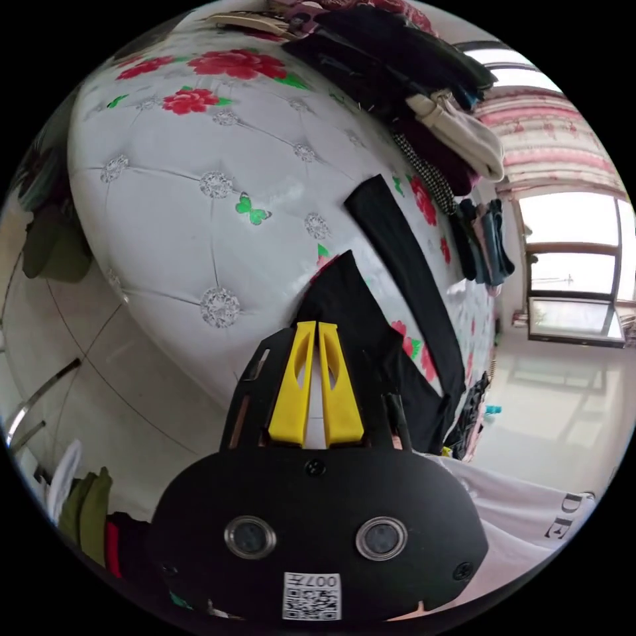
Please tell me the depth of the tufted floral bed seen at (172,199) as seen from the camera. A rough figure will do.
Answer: It's about 127 millimeters away.
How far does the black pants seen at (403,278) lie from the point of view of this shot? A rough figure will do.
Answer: Estimated at 342 millimeters.
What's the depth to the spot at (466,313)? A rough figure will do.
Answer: Approximately 681 millimeters.
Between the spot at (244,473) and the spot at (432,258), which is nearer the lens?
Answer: The spot at (244,473) is nearer.
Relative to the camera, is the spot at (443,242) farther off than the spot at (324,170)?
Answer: Yes
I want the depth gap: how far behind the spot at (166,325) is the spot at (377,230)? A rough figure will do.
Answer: 153 millimeters behind.
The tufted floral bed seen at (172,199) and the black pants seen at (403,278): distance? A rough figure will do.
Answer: The distance is about 383 millimeters.
